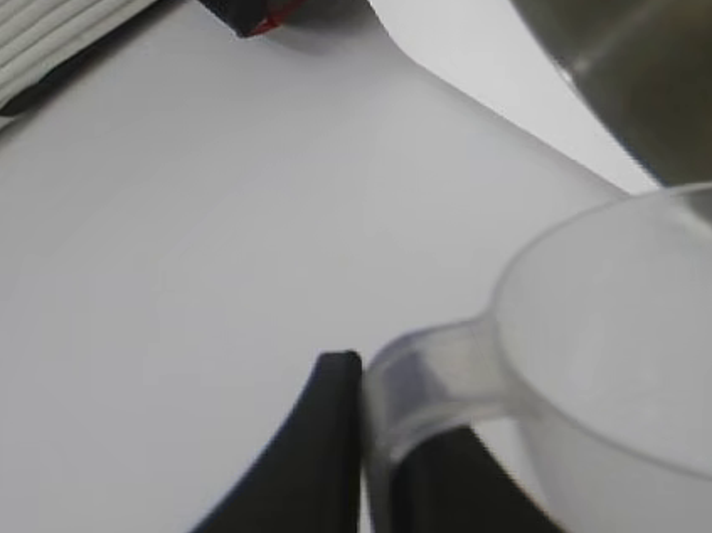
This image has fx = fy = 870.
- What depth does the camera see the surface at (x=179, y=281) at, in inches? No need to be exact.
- approximately 28 in
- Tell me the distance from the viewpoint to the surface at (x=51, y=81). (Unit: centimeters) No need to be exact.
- approximately 93 cm
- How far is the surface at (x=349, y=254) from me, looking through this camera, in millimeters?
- approximately 666 mm
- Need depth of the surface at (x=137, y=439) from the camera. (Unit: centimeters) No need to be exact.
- approximately 63 cm
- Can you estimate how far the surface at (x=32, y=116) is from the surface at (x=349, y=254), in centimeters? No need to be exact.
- approximately 44 cm
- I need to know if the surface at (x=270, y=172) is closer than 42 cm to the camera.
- no
